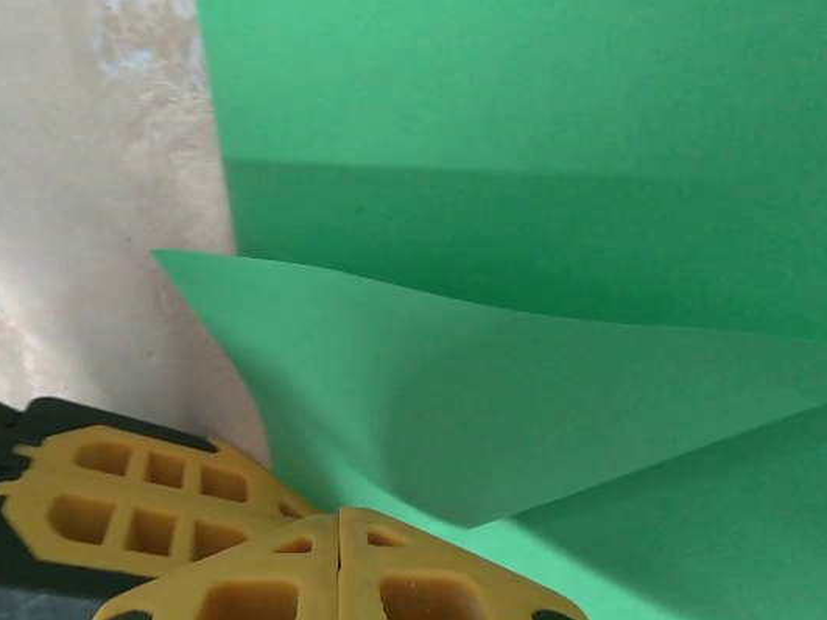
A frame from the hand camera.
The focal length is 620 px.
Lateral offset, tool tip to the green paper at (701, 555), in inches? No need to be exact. Right by 2 in
